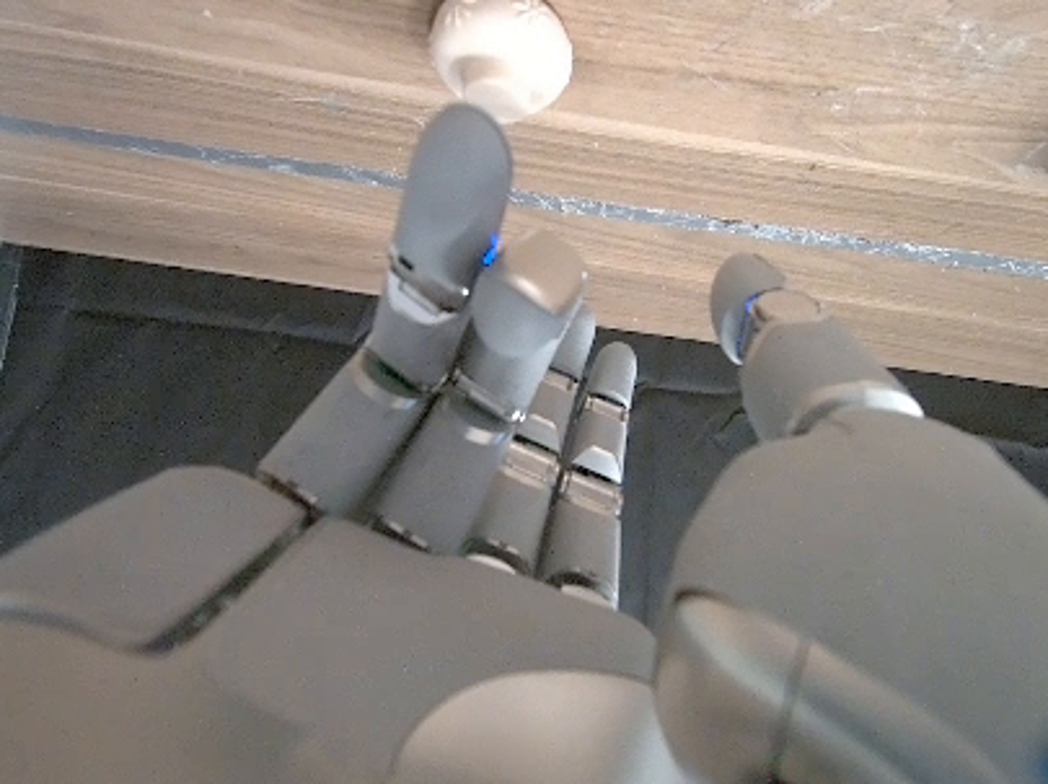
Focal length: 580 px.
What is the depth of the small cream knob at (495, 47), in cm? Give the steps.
True size ≈ 4.9 cm
Edges: (435, 17), (567, 83)
Size in the image = √((567 − 435)² + (83 − 17)²) = 148 px
Depth = focal length × true size ÷ size in the image = 580 × 4.9 ÷ 148 = 19.2 cm
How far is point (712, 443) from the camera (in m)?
0.59
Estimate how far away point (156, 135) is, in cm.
31.8
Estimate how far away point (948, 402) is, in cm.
60.4
